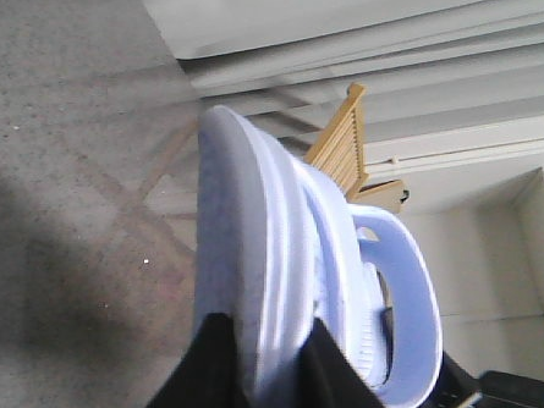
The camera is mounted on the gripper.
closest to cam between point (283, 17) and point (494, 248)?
Point (283, 17)
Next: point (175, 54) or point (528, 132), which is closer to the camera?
Point (175, 54)
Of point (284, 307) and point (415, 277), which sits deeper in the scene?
Point (415, 277)
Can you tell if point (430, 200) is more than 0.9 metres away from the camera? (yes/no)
Yes
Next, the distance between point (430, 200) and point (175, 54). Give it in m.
Around 1.058 metres
